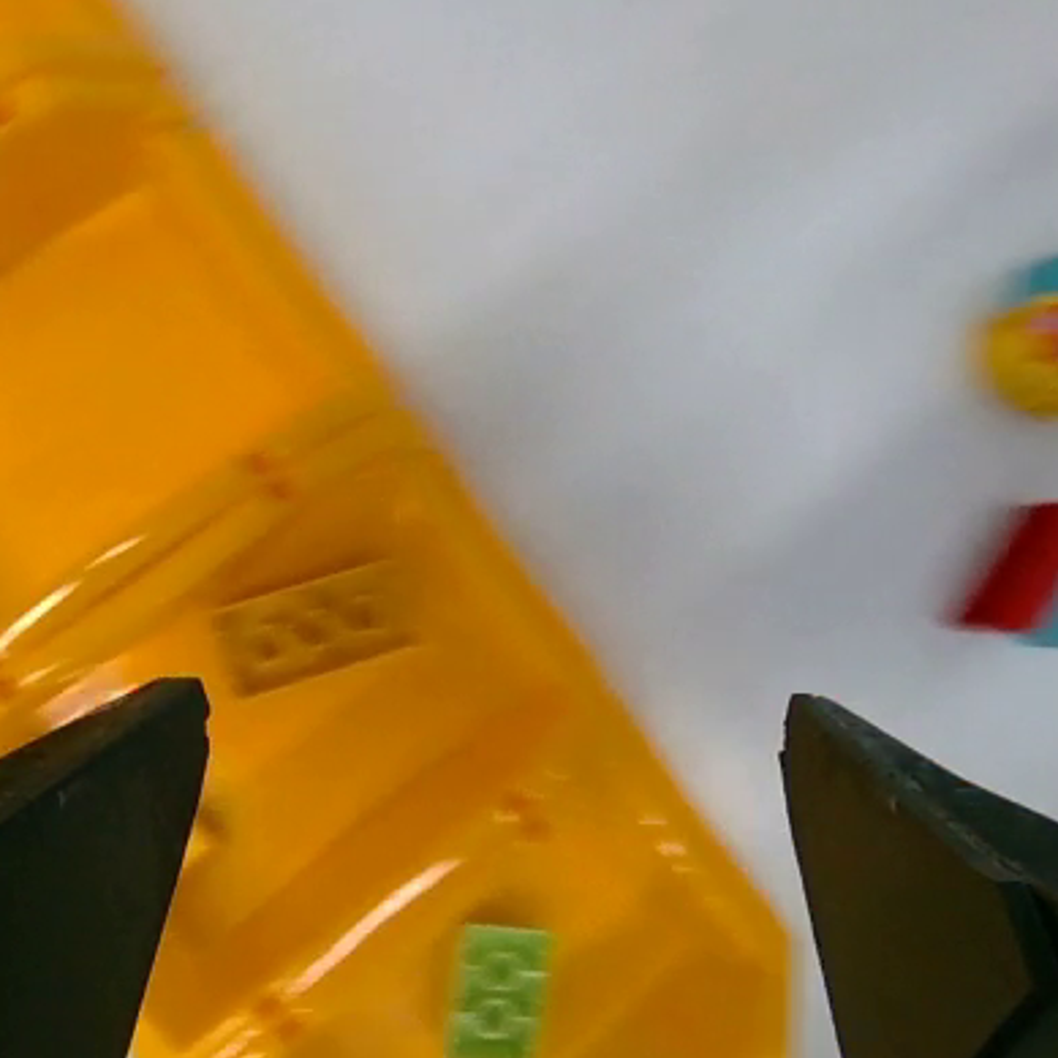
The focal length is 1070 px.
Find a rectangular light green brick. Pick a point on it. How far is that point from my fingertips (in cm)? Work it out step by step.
Where the fingertips would meet: pixel (486, 714), depth ≈ 14.9 cm
Rectangular light green brick: pixel (504, 964), depth ≈ 36.8 cm
Ahead = object depth − fingertip depth = 36.8 − 14.9 = 21.9 cm
Right of the fingertips ≈ -0.3 cm
Down from the fingertips ≈ 11.1 cm
Total distance = √(ahead² + right² + down²) = √(21.9² + (-0.3)² + 11.1²) = 24.6 cm
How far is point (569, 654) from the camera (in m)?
0.354
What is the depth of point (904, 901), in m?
0.100
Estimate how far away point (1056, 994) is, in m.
0.071
